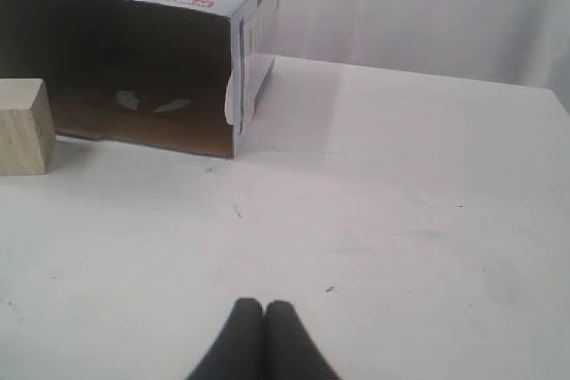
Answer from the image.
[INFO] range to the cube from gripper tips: 14.2 inches.
